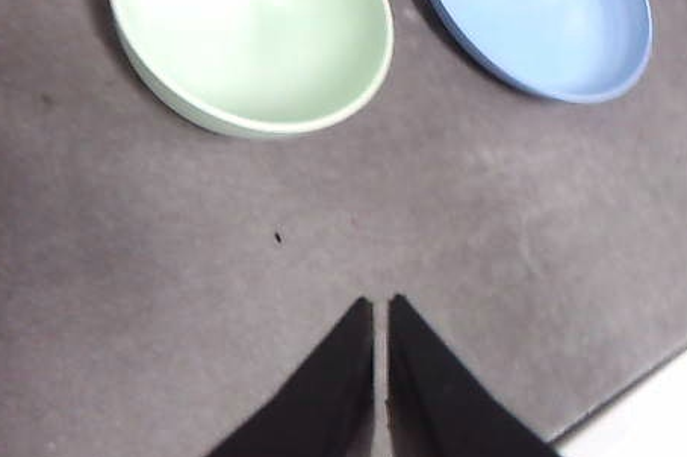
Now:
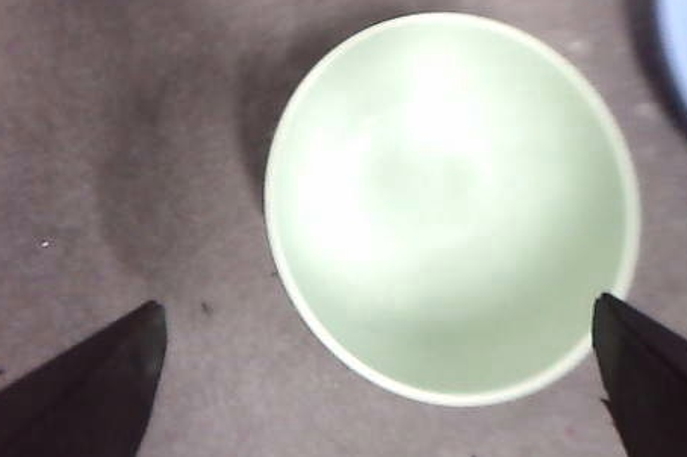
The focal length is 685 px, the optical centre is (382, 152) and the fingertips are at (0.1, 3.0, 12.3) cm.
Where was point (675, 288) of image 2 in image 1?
[432, 133]
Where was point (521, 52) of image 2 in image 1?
out of view
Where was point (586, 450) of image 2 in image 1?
[366, 235]
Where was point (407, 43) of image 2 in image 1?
out of view
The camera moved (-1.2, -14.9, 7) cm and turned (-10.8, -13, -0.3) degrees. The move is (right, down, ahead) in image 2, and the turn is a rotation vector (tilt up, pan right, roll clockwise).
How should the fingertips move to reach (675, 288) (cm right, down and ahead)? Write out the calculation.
Match in image 1: (432, 133)
Lens distortion: small
Without the rotation = (432, 133) rotated by (10.8, 13, 0.3) degrees = (598, -2)
Disparity in y = -2 - 288 = -290 px
Pixels from centre = -2 - 152 = -154 px
Depth = (focal length × move down - pixels from centre × move ahead) / disparity = (685 × (-14.9) - (-154) × 7) / (-290) = (-10206.5 - (-1078)) / (-290) = -9128.5 / (-290) = 31.5 cm
Right of the camera = (x - centre x) × depth / focal length = (675 - 382) × 31.5 / 685 = 13.5 cm
Down from the camera = (y - centre y) × depth / focal length = (288 - 152) × 31.5 / 685 = 6.3 cm
Offset = (right, down, depth) - fingertips = (13.5, 6.3, 31.5) - (0.1, 3.0, 12.3) = (13.4, 3.3, 19.2) cm
Would closing now pinch that exact spot? no
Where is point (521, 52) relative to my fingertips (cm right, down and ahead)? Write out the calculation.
Match in image 1: out of view, so can't triangulate
Depth by eye ≈ 26.7 cm
Right of the camera = (x - centre x) × depth / focal length = (521 - 382) × 26.7 / 685 = 5.4 cm
Down from the camera = (y - centre y) × depth / focal length = (52 - 152) × 26.7 / 685 = -3.9 cm
Offset = (right, down, depth) - fingertips = (5.4, -3.9, 26.7) - (0.1, 3.0, 12.3) = (5.3, -6.9, 14.4) cm
Would closing now pinch that exact spot? no
